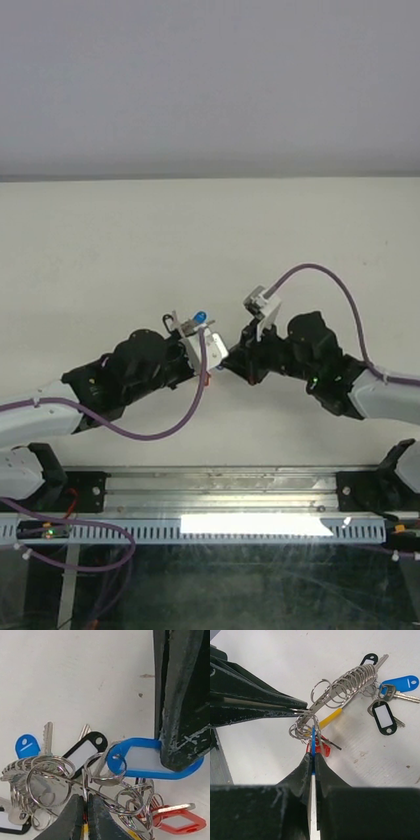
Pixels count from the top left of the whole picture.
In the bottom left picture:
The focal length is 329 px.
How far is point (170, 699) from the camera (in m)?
0.12
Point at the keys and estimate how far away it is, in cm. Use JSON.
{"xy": [46, 779], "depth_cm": 18.4}
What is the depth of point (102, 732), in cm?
26.6
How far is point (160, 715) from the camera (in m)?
0.14
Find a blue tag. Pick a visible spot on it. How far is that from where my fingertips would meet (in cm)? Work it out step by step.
Where the fingertips would meet: pixel (88, 801), depth ≈ 14.9 cm
Blue tag: pixel (142, 759), depth ≈ 15.0 cm
Forward = object depth - fingertip depth = 15.0 - 14.9 = 0.1 cm
Right of the fingertips ≈ 2.5 cm
Down from the fingertips ≈ -1.9 cm
Straight-line distance = √(forward² + right² + down²) = √(0.1² + 2.5² + (-1.9)²) = 3.1 cm
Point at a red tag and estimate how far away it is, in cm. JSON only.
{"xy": [176, 821], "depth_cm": 22.8}
